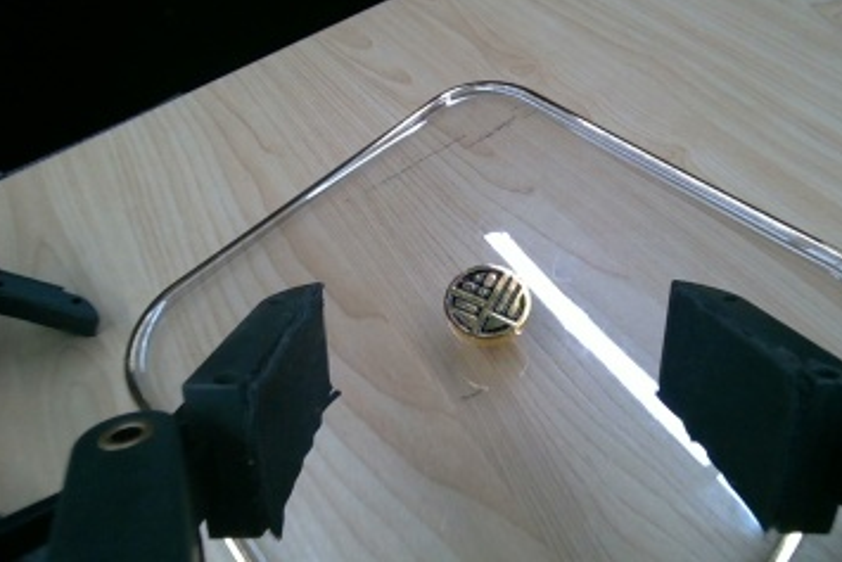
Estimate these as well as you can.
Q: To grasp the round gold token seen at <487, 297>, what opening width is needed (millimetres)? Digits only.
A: 32
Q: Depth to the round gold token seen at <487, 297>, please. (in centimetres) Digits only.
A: 19.5
